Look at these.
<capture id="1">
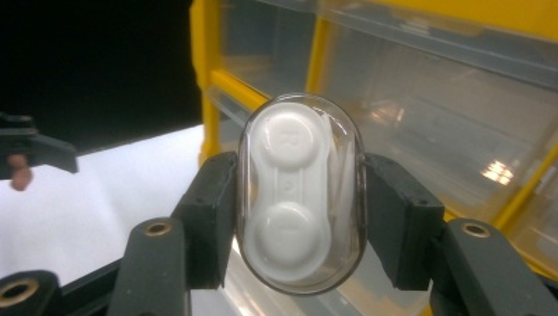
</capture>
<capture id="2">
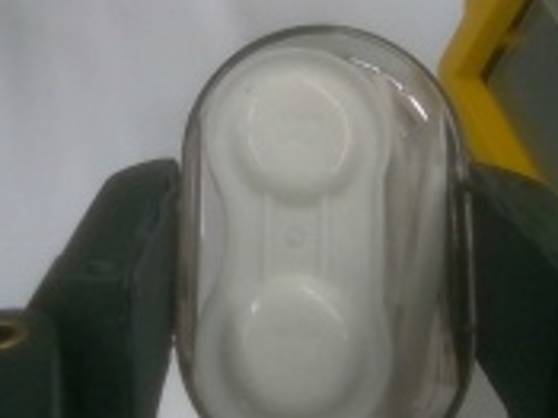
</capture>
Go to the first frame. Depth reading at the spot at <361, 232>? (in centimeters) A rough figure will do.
8
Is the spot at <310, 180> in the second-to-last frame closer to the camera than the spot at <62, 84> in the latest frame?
yep
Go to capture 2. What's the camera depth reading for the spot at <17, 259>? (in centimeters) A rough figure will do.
27
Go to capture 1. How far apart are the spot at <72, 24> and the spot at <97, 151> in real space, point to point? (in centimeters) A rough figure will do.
20
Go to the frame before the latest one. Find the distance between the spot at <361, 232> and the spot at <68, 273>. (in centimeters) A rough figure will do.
37
